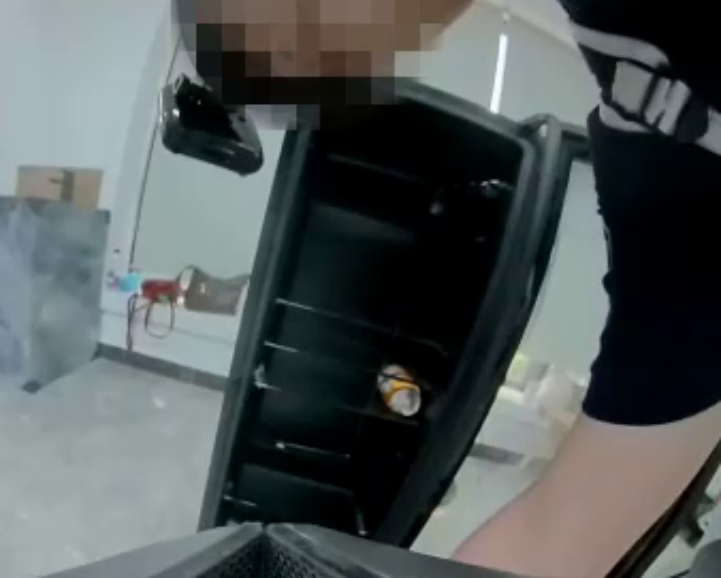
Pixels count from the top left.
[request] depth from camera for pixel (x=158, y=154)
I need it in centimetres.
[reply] Depth: 158.1 cm.
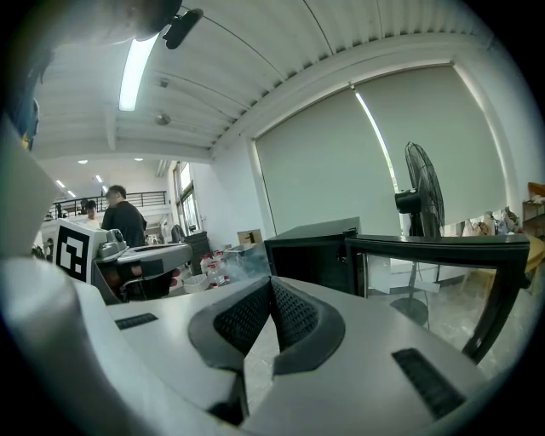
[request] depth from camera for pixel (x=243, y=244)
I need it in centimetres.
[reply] Depth: 222.3 cm.
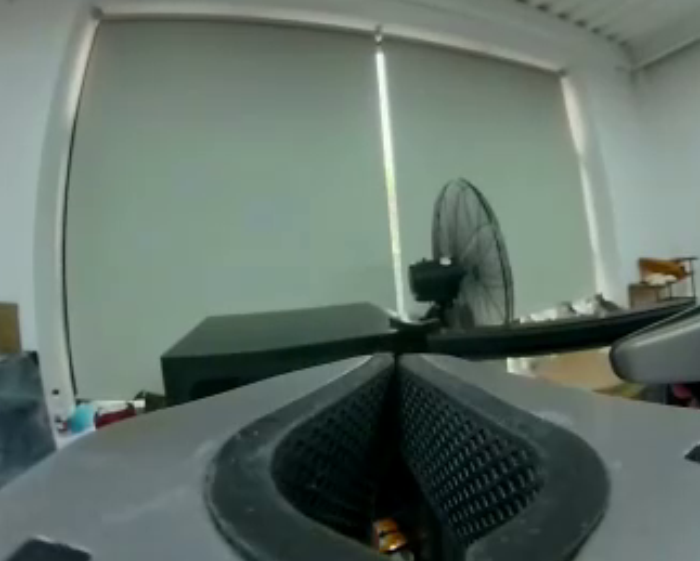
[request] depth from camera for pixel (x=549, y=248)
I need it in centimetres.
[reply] Depth: 213.3 cm.
